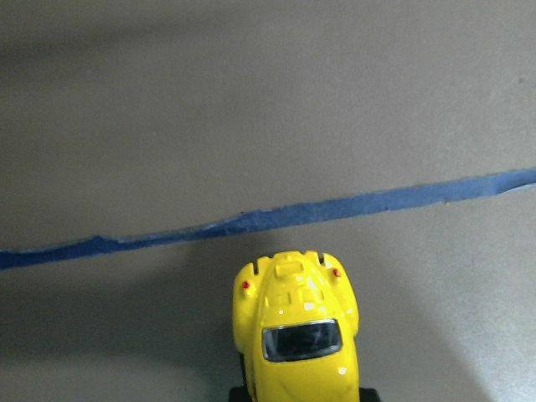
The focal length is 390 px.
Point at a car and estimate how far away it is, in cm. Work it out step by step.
Pixel: (295, 305)
Opposite edges: (233, 326), (358, 326)
Apparent size = 358 - 233 = 125 px
Physical size ≈ 4.3 cm
Depth = focal length × physical size / apparent size = 390 × 4.3 / 125 = 13.4 cm
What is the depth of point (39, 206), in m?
0.162
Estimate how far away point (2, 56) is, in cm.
14.8
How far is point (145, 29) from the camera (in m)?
0.150
